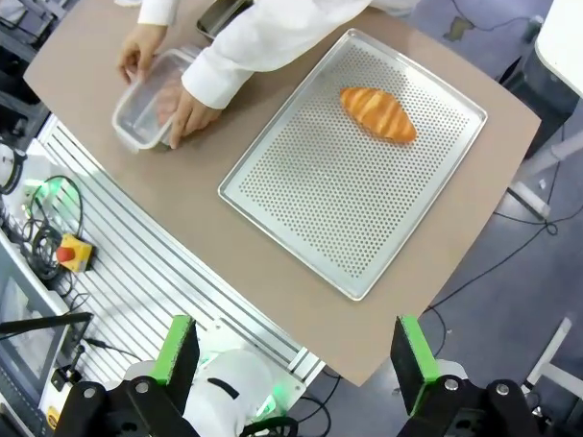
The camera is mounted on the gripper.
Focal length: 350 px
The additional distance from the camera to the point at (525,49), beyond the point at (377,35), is 81.4 cm.
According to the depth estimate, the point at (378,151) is 57.1 cm from the camera.
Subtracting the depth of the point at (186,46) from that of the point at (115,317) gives 10.8 cm.
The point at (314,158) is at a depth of 58.8 cm.
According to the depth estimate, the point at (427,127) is 56.3 cm from the camera.
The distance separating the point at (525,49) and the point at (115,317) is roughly 214.2 cm.
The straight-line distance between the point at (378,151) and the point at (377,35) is 24.4 cm.
